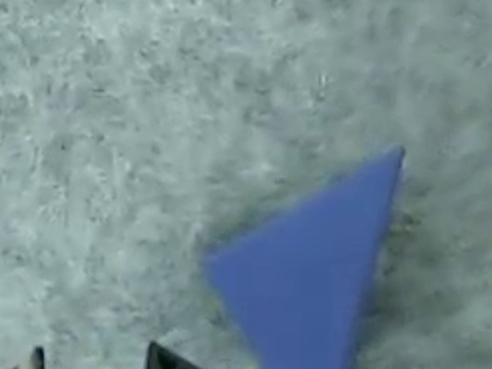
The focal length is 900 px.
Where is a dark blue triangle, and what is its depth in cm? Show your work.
Position in the image: (311, 284)
Endpoints: (206, 264), (369, 304)
Apparent span = √((369 − 206)² + (304 − 264)²) = 168 px
Physical span ≈ 3.4 cm
Depth = focal length × physical span ÷ apparent span = 900 × 3.4 ÷ 168 = 18.2 cm
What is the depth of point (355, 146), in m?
0.20
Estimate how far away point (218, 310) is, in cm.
19.5
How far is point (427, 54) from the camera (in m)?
0.20
